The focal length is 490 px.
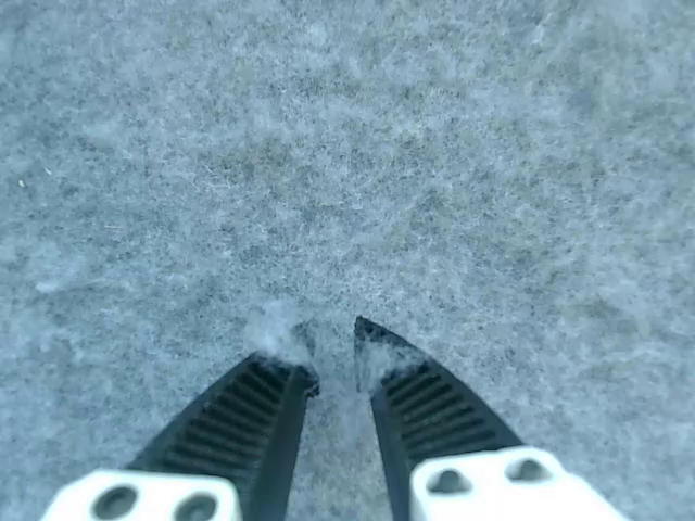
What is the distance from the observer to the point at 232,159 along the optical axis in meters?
0.140

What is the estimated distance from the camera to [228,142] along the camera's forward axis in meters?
0.141

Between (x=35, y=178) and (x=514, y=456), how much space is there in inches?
5.81

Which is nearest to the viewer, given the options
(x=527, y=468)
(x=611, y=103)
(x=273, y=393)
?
(x=527, y=468)

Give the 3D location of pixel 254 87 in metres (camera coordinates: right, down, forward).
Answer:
(-0.027, -0.049, 0.141)

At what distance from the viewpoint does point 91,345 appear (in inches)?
5.51

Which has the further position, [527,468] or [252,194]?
[252,194]

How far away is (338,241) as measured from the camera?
0.136 metres

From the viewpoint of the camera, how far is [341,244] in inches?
5.34

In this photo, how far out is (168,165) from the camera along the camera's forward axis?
0.142 metres

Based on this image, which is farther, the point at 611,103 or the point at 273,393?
the point at 611,103

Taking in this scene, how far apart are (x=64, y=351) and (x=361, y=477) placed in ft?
0.298

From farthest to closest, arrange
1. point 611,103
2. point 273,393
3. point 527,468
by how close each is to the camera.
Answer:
point 611,103 > point 273,393 > point 527,468

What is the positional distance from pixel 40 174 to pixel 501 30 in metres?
0.139

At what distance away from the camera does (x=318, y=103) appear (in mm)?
139

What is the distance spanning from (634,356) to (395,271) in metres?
0.065

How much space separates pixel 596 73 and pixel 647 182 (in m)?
0.032

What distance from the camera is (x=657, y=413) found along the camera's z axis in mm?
125

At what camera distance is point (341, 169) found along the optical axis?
0.137 metres

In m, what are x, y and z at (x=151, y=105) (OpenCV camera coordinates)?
(-0.058, -0.045, 0.144)

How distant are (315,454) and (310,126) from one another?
0.296 feet

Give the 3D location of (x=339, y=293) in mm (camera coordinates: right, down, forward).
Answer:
(-2, 9, 135)
